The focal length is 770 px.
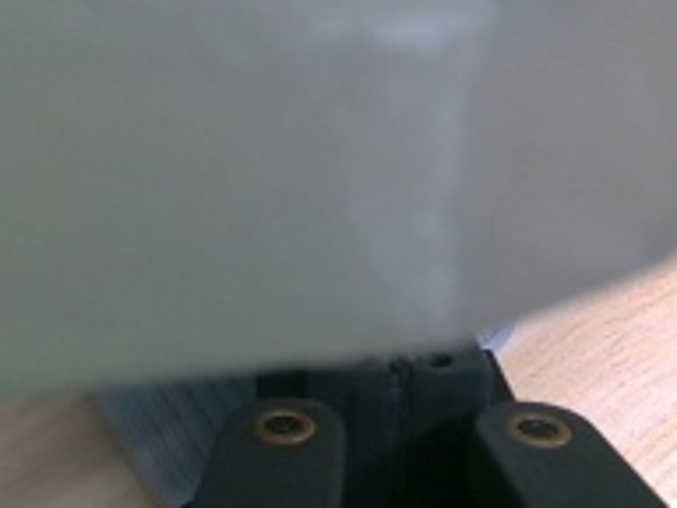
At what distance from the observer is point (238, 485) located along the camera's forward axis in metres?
0.07

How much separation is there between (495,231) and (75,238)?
7.9 cm

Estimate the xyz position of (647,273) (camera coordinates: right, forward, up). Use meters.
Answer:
(0.062, 0.158, -0.004)

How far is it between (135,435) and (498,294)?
7.4 cm

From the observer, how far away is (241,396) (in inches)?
4.08

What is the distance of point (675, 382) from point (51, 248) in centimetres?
11.1

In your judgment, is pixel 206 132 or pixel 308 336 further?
pixel 206 132

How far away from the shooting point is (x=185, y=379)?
10.4 centimetres

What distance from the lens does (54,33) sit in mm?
144

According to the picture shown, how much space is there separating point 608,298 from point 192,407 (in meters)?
0.09

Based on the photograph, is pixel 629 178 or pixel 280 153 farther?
pixel 629 178

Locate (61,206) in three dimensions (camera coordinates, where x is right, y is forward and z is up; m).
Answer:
(-0.045, 0.121, 0.008)

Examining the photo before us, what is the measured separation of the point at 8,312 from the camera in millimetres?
106

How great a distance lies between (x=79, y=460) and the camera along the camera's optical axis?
0.10 meters

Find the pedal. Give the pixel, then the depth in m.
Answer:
(163, 439), 0.095 m

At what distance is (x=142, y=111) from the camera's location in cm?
14.0

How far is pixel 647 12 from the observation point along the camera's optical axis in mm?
180

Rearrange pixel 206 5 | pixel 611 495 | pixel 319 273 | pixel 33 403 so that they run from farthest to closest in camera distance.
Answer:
pixel 206 5 > pixel 319 273 > pixel 33 403 > pixel 611 495
